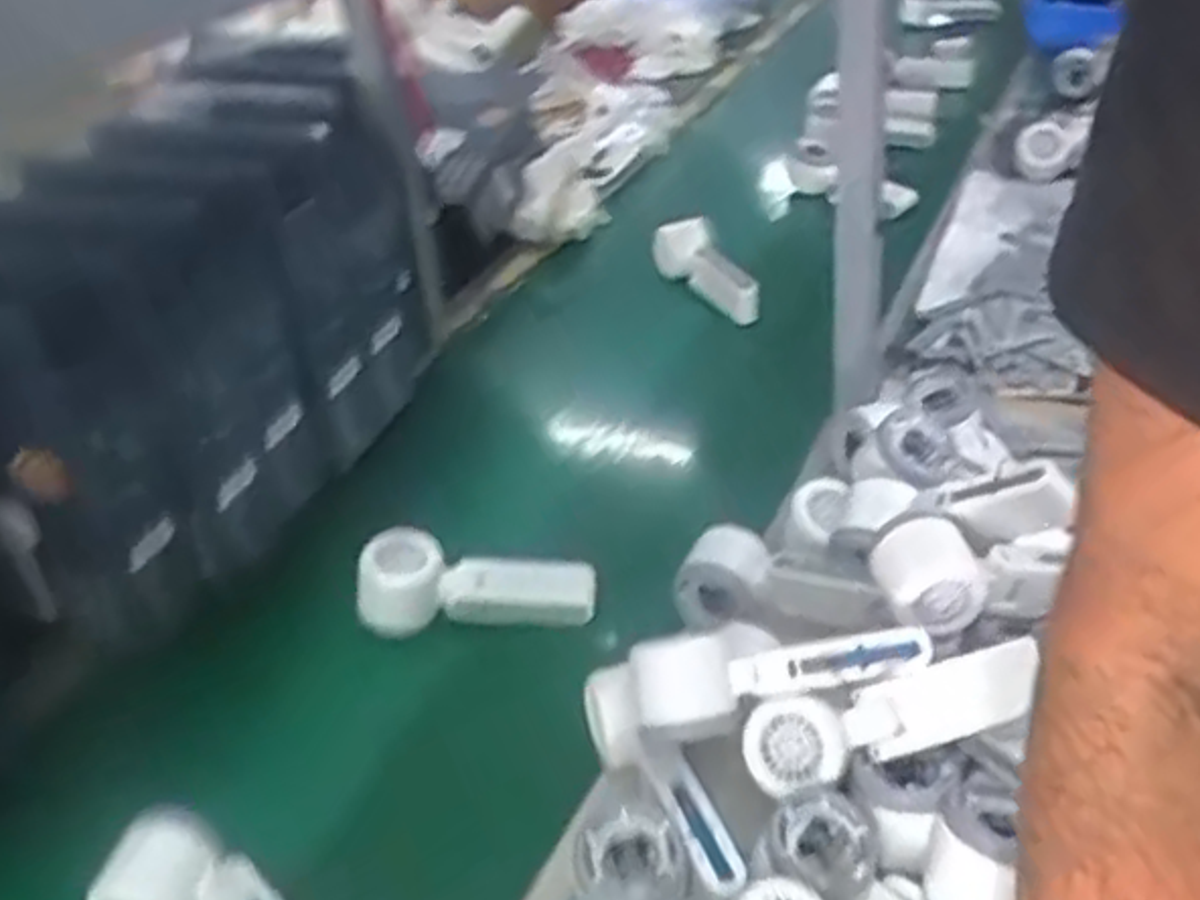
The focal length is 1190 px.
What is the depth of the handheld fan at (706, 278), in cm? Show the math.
Edges: (665, 224), (748, 326)
Real size: about 13.8 cm
Apparent size = sqrt((748 - 665)^2 + (326 - 224)^2) = 132 px
Distance = focal length * real size / apparent size = 1190 * 13.8 / 132 = 124.4 cm
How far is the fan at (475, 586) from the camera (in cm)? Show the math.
Edges: (355, 582), (596, 582)
Real size: about 17.2 cm
Apparent size = 596 - 355 = 241 px
Distance = focal length * real size / apparent size = 1190 * 17.2 / 241 = 84.9 cm
